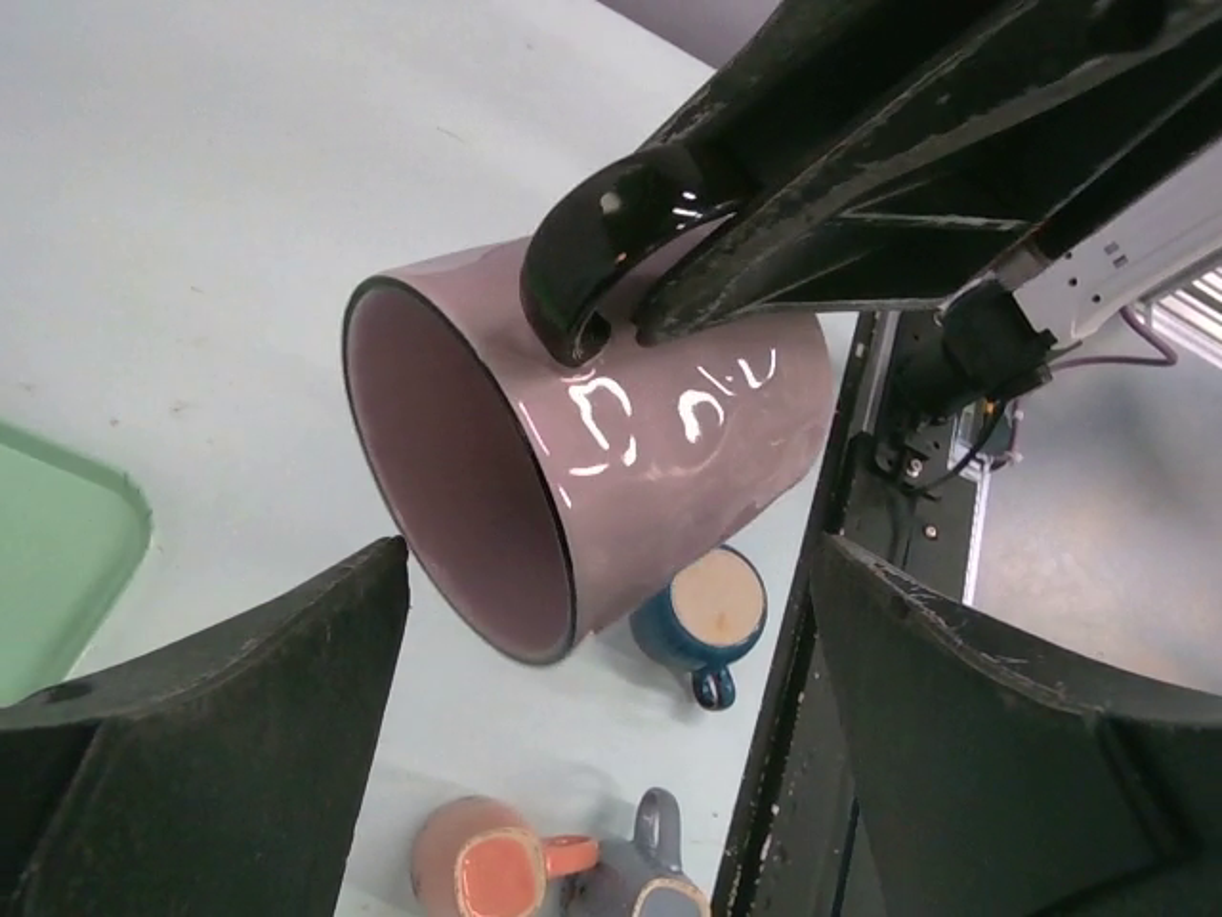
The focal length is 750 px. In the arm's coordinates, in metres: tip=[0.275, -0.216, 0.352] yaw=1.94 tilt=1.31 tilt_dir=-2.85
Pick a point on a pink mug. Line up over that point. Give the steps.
Pink mug: pixel (548, 488)
Spot straight below the gripper: (608, 552)
Error right in the image ≈ -0.017 m
Error up in the image ≈ 0.003 m
Image right, in the arm's axes = (cos(yaw), sin(yaw)) = (cos(1.94), sin(1.94)) = (-0.361, 0.933)
Image up, in the arm's axes = (-sin(yaw), cos(yaw)) = (-0.933, -0.361)
Move = error right · image right + error up · image up = -0.017 · (-0.361, 0.933) + 0.003 · (-0.933, -0.361) = (0.003, -0.017) m
Target = tip + move = (0.275, -0.216) + (0.003, -0.017) = (0.278, -0.233) m
Length of the move = √(0.003² + (-0.017)²) = 0.017 m
Lined up before the move (within 0.02 m)? 0.017 < 0.02, so yes
